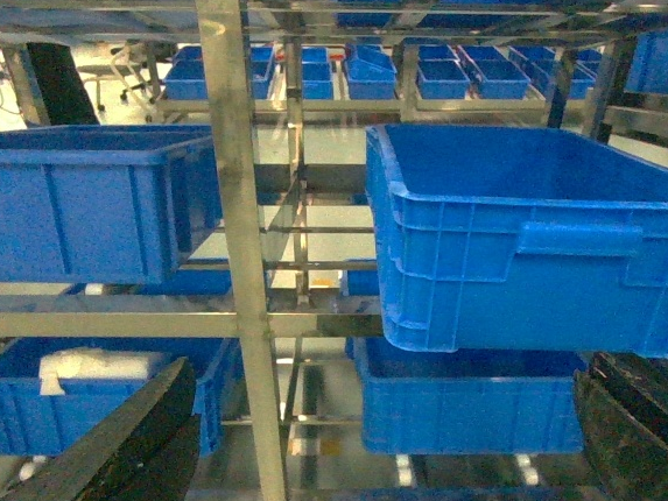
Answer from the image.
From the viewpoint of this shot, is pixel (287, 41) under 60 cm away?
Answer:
Nope.
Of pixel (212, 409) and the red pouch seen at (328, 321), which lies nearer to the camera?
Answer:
Not found.
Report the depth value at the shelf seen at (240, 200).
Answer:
49.9 cm.
